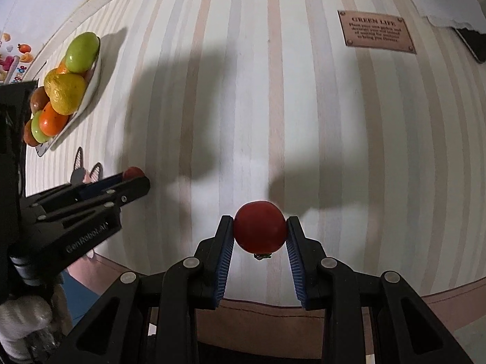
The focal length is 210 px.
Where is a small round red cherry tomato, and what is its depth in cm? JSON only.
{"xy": [259, 223], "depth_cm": 11.2}
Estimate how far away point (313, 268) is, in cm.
7.5
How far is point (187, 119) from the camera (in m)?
0.188
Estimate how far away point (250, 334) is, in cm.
16.3
